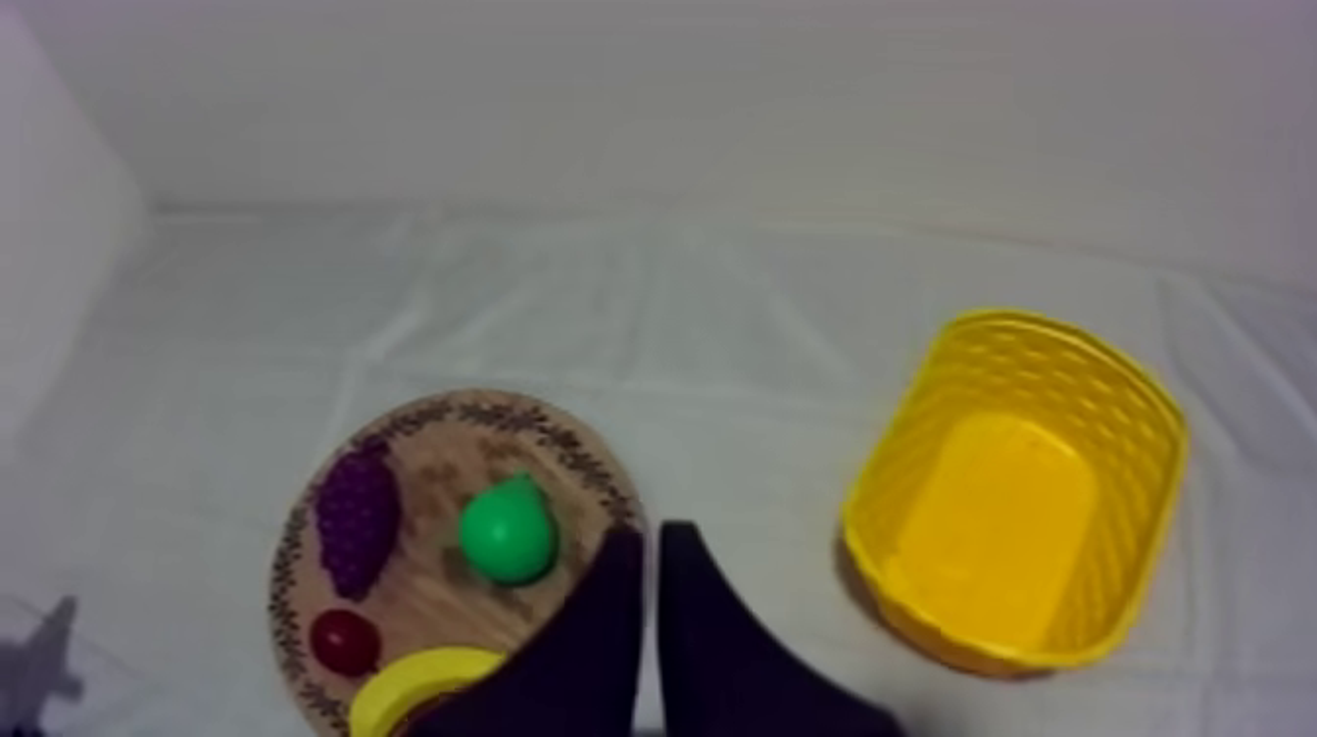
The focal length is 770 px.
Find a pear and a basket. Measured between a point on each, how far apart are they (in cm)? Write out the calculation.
Pear: pixel (506, 532), depth ≈ 47.7 cm
Basket: pixel (1020, 320), depth ≈ 44.8 cm
Difference across the image ≈ 35.4 cm
Depth difference = 47.7 - 44.8 = 2.9 cm
Distance = sqrt(difference across the image^2 + depth difference^2) = sqrt(35.4^2 + 2.9^2) = 35.5 cm
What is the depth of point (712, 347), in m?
0.591
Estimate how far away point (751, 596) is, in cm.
48.3
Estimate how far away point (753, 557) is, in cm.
49.8
